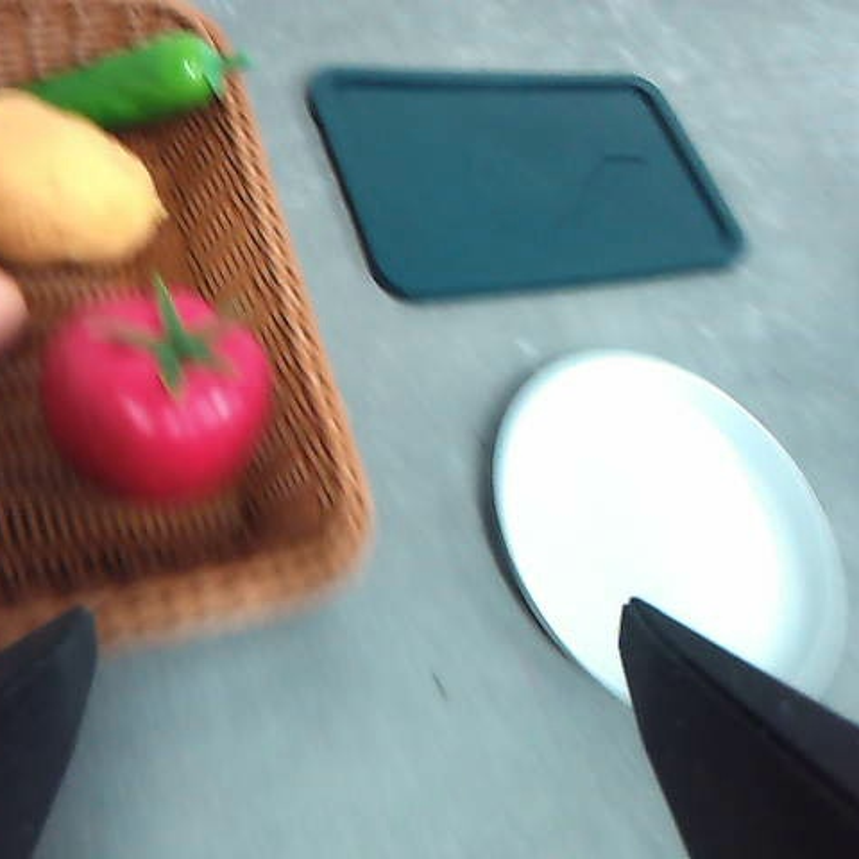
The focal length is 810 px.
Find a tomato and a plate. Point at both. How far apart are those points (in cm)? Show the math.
Tomato: at (154, 385), depth ≈ 27.9 cm
Plate: at (643, 487), depth ≈ 42.3 cm
Offset across the image ≈ 22.2 cm
Depth offset = 42.3 - 27.9 = 14.4 cm
Straight-line distance = √(offset across the image² + depth offset²) = √(22.2² + 14.4²) = 26.5 cm
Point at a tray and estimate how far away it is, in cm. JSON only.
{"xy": [487, 183], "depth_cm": 49.5}
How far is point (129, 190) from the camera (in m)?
0.340
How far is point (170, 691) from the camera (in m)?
0.313
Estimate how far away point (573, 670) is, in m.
0.368
